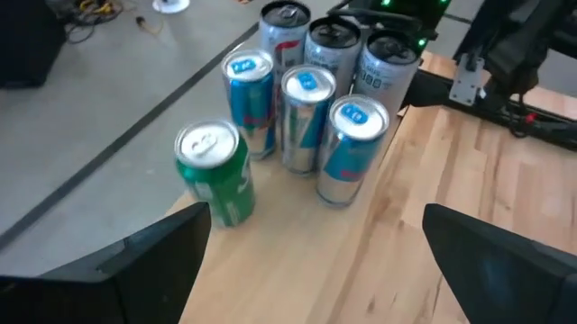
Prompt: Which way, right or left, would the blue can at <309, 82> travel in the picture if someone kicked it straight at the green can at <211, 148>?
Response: left

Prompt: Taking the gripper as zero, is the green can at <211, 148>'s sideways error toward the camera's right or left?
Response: left

